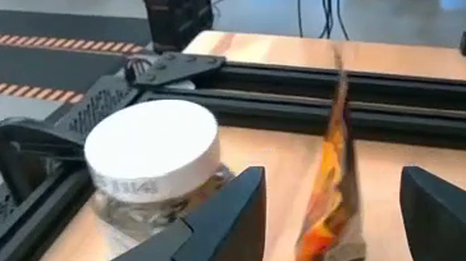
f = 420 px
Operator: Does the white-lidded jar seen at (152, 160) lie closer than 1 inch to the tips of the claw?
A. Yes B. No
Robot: B
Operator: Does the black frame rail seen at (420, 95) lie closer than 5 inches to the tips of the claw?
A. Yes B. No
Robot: B
